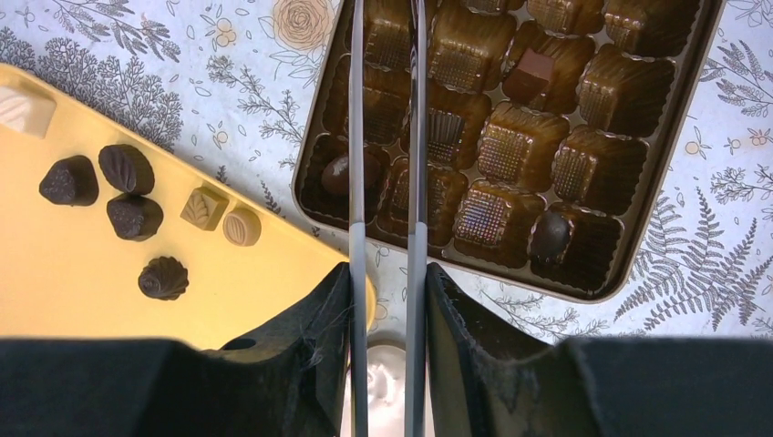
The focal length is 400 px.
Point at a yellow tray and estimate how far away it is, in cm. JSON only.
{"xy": [71, 268], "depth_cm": 26.9}
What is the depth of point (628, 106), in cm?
20.8
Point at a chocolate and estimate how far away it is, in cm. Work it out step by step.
Pixel: (68, 187)
Opposite edges: (68, 157), (68, 205)
Size in the image = 205 - 157 = 48 px
Actual size: about 3.1 cm
Depth = focal length * actual size / size in the image = 400 * 3.1 / 48 = 25.8 cm
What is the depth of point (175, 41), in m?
0.256
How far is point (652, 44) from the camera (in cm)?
20.3
